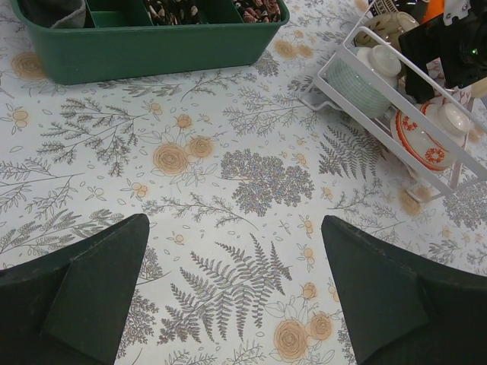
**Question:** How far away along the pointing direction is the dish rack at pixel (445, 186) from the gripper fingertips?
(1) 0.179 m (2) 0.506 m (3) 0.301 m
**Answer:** (1) 0.179 m

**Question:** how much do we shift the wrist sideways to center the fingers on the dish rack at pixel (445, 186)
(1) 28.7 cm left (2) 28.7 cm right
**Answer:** (2) 28.7 cm right

